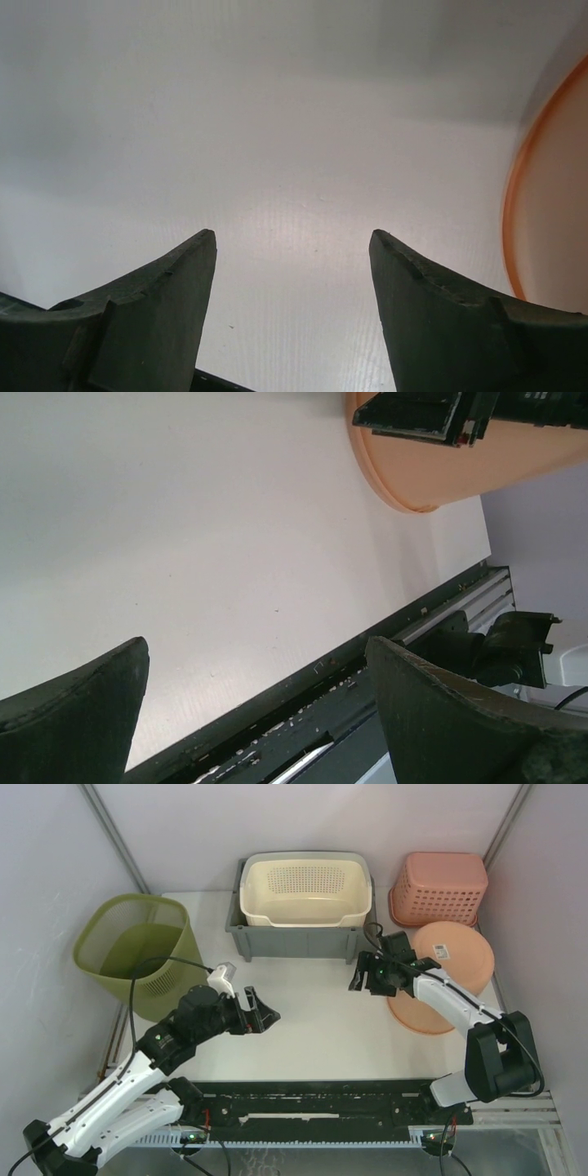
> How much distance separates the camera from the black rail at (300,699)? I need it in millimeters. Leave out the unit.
404
